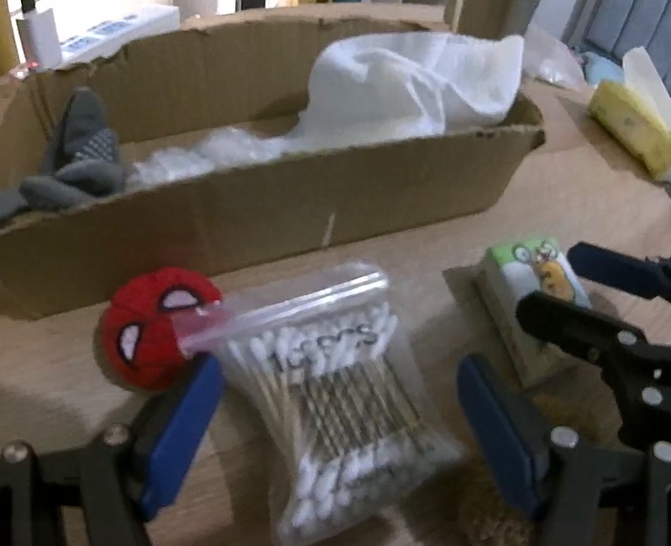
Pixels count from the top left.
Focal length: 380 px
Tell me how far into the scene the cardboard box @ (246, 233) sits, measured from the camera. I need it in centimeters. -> Estimated at 14.6 centimeters.
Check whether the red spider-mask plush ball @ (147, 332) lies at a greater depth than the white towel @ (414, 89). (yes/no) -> no
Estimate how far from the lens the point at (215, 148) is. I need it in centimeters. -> It's about 16.6 centimeters away.
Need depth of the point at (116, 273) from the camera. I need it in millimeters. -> About 135 millimeters from the camera.
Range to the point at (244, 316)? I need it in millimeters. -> It's roughly 130 millimeters from the lens.
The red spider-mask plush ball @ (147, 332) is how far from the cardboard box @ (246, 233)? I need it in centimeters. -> ~5.4 centimeters
